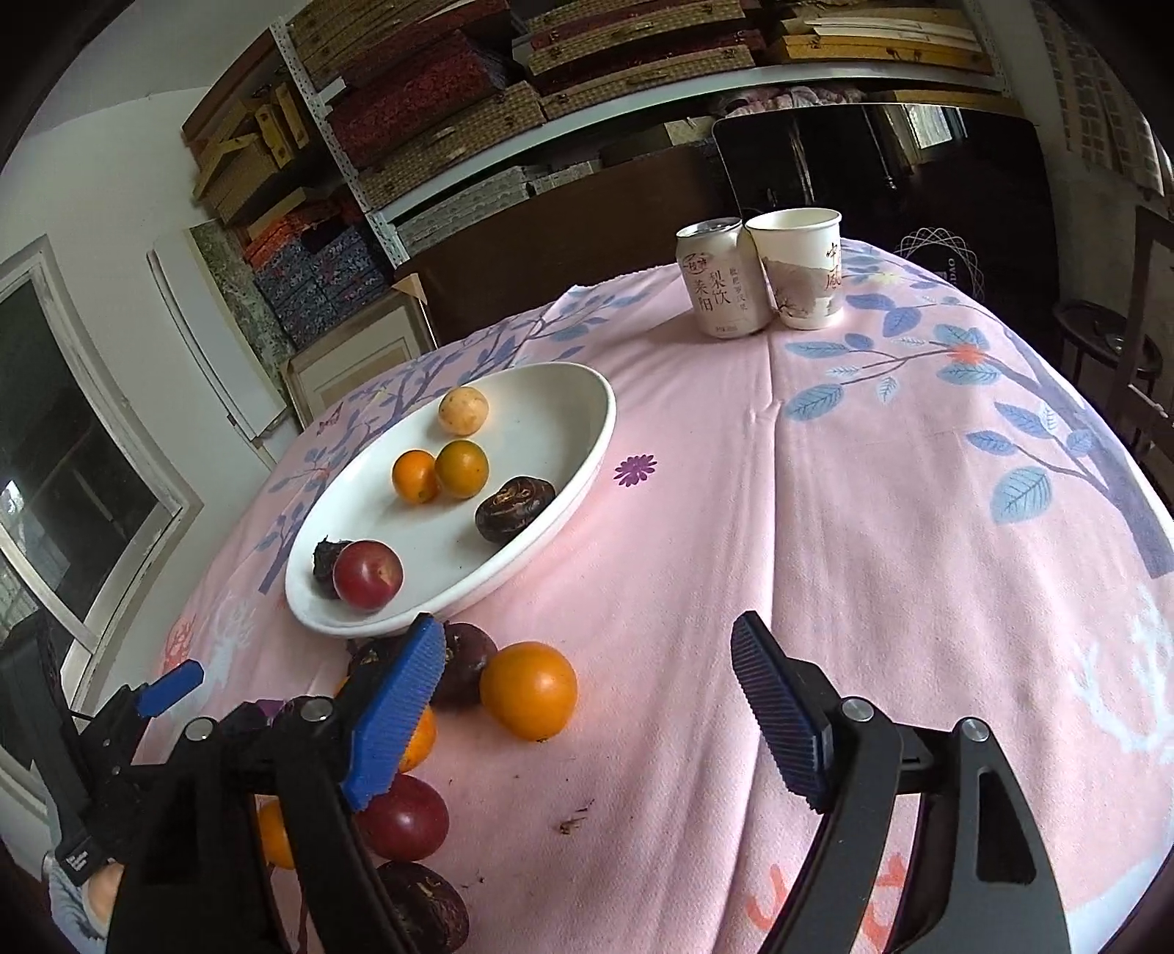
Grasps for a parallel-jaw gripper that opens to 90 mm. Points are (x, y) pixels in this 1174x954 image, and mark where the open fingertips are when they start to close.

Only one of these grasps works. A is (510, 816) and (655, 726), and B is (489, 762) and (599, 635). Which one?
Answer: B

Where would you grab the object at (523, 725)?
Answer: [[502, 756], [590, 644]]

